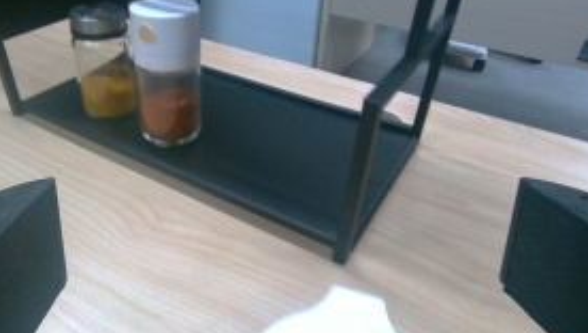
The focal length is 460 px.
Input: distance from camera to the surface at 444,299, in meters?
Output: 0.35m
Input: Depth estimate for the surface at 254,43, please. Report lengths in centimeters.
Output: 202cm
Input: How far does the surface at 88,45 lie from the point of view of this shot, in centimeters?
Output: 45cm
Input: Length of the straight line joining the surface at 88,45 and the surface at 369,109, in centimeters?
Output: 32cm
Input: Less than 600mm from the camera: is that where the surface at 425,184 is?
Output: yes
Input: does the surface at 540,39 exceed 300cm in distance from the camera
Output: no
